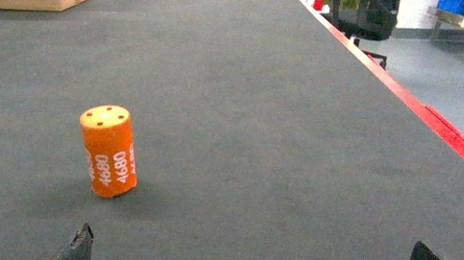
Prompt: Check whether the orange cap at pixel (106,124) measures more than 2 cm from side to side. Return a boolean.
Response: true

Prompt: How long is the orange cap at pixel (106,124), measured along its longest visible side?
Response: Around 8.8 cm long.

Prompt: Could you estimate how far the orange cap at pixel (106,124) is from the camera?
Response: Approximately 34.6 cm.

